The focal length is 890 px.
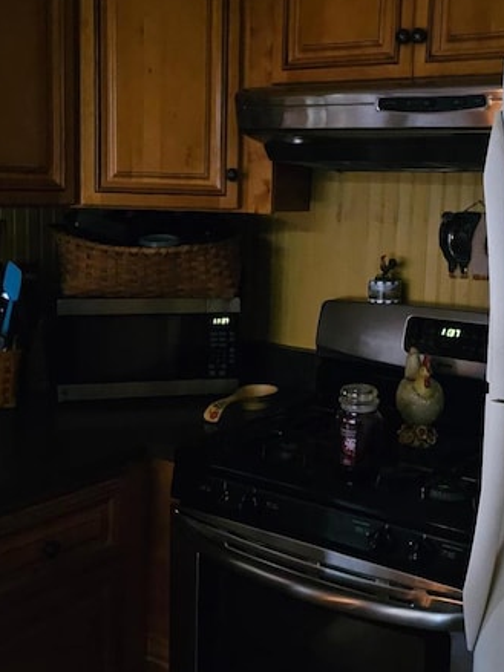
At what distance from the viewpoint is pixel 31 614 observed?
5.76 feet

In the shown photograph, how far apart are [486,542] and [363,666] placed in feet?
1.55

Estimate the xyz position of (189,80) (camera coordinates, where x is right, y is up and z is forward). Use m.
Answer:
(-0.15, 0.61, 2.12)

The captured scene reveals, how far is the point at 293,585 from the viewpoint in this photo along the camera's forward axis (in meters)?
1.69

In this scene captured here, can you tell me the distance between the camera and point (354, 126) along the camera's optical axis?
71.2 inches

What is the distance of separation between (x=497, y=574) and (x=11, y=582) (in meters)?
0.90

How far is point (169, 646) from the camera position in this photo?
2.00 m

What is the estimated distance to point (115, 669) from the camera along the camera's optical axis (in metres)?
1.97

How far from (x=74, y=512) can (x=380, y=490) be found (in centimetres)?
61

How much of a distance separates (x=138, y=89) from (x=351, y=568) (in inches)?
47.0

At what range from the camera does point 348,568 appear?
1.63 meters

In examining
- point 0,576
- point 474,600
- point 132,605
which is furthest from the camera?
point 132,605

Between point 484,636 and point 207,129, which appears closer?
point 484,636

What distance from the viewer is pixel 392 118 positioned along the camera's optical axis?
176 cm

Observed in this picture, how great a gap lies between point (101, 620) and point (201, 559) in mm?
253

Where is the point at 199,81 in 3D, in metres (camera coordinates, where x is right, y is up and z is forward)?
(-0.12, 0.61, 2.12)

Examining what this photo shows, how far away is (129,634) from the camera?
78.4 inches

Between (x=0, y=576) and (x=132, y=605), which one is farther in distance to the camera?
(x=132, y=605)

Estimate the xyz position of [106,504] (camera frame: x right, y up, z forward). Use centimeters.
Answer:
(-30, -35, 189)

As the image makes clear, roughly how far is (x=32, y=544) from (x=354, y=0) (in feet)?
4.34

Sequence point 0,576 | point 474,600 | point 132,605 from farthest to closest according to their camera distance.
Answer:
point 132,605 > point 0,576 > point 474,600

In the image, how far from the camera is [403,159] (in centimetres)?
198
